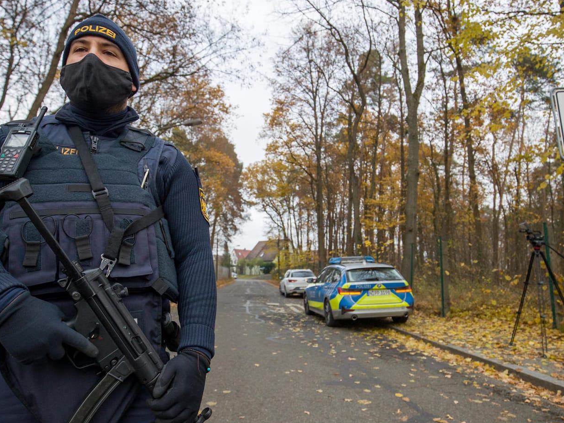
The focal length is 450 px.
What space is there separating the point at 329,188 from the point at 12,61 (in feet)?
70.7

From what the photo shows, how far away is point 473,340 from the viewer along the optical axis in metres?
8.32

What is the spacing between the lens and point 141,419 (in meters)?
1.33

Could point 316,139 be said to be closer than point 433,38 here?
No

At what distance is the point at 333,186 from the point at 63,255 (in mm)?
34254

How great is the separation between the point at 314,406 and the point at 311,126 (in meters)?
24.8

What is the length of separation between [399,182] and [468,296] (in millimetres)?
19068

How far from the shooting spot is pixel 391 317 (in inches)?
427

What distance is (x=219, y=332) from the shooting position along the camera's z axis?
1006 centimetres

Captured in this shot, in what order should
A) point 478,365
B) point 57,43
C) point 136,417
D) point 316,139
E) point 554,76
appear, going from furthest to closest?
point 316,139
point 554,76
point 57,43
point 478,365
point 136,417

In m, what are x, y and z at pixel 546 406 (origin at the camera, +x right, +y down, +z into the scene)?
(2.76, 2.04, 4.72)

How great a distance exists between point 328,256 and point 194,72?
21.9 metres

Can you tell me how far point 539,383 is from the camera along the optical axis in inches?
214

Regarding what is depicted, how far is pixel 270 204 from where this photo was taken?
4394 cm

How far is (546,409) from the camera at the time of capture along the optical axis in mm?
4603

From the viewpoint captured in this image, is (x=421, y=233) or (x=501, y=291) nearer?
(x=501, y=291)

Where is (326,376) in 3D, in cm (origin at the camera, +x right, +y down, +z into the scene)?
(60, 221, 602)

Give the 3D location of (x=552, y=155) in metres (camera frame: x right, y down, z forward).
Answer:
(4.69, -0.97, 7.96)

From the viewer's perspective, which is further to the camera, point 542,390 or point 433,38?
point 433,38

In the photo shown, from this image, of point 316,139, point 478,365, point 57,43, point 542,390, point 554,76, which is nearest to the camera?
point 542,390

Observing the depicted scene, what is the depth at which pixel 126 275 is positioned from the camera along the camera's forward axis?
138 centimetres

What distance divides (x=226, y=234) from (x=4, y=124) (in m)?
41.8

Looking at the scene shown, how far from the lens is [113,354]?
51.8 inches
